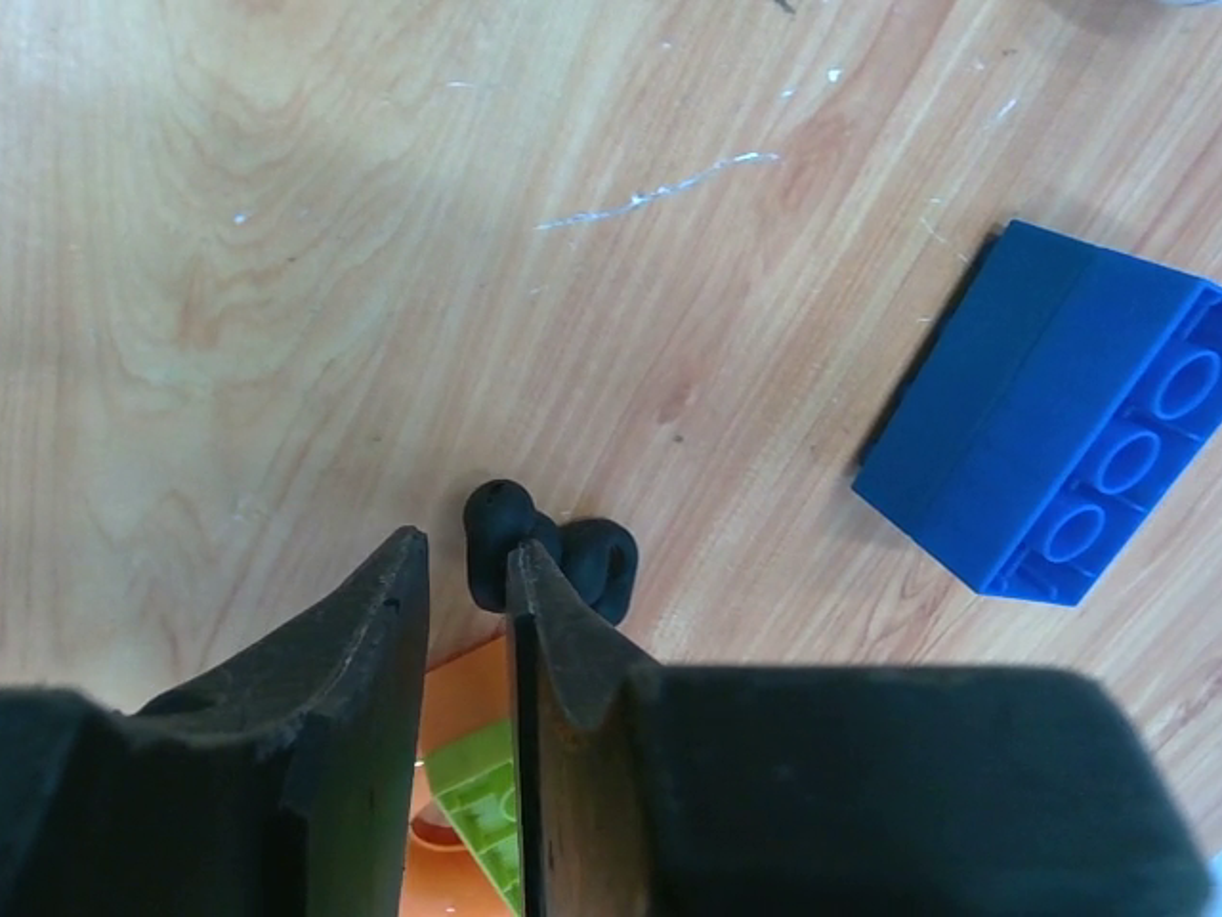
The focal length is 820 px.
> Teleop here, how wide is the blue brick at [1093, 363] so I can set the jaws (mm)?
around 63mm
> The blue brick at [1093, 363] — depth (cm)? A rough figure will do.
around 14cm
